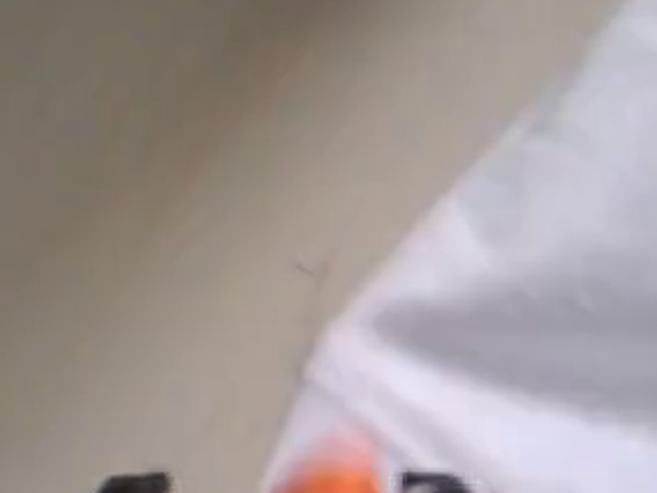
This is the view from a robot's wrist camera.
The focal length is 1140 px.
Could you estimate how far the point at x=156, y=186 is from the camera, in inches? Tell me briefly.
Measured from the camera, the point at x=156, y=186 is 12 inches away.
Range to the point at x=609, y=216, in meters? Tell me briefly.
The point at x=609, y=216 has a depth from the camera of 0.23 meters.
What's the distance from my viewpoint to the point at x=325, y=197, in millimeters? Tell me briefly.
The camera is separated from the point at x=325, y=197 by 265 millimeters.
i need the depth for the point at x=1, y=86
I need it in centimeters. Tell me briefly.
Seen from the camera, the point at x=1, y=86 lies at a depth of 33 centimeters.
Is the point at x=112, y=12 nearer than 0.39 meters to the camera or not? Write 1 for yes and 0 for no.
1
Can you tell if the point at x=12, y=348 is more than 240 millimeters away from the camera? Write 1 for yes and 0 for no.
1
